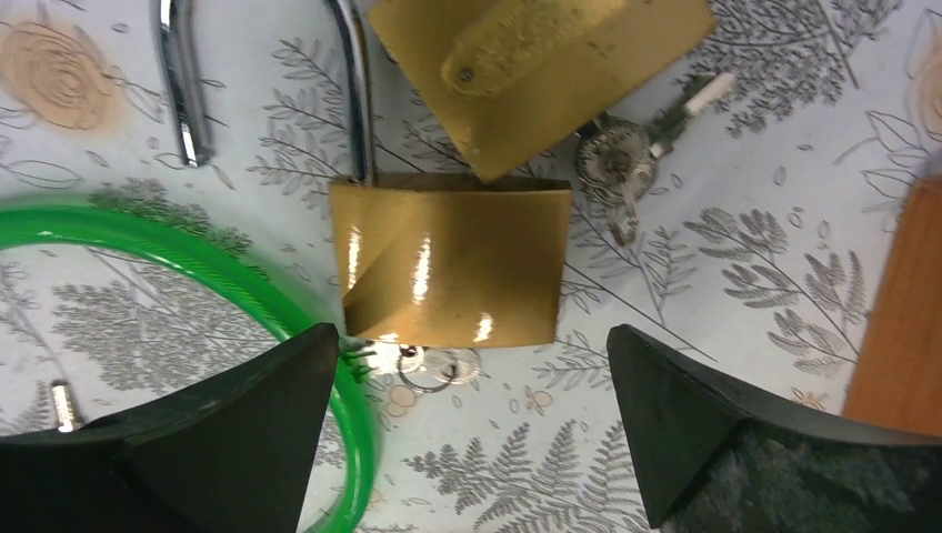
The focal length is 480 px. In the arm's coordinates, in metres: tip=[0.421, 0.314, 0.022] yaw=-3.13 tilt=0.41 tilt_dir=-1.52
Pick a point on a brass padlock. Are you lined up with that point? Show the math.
Brass padlock: pixel (449, 241)
Where the gripper would land: (473, 330)
Error right in the picture ~ -0.006 m
Error up in the picture ~ 0.032 m
Picture right, in the arm's axes = (cos(yaw), sin(yaw)) = (cos(-3.13), sin(-3.13)) = (-1.000, -0.012)
Picture up, in the arm's axes = (-sin(yaw), cos(yaw)) = (0.012, -1.000)
Move = error right * picture right + error up * picture up = -0.006 * (-1.000, -0.012) + 0.032 * (0.012, -1.000) = (0.006, -0.032) m
Goal = tip + move = (0.421, 0.314) + (0.006, -0.032) = (0.427, 0.282) m
Distance to move = sqrt(0.006**2 + (-0.032)**2) = 0.033 m
Lined up (within 0.02 m)? 0.033 >= 0.02, so no
